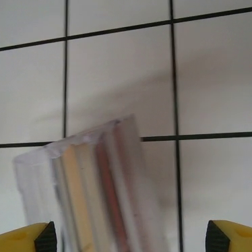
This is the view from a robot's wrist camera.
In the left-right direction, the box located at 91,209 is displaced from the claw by 2 centimetres to the left.
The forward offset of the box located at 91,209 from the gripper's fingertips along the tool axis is 6 centimetres.
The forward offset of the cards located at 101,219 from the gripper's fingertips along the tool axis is 5 centimetres.
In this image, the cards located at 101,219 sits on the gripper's left.
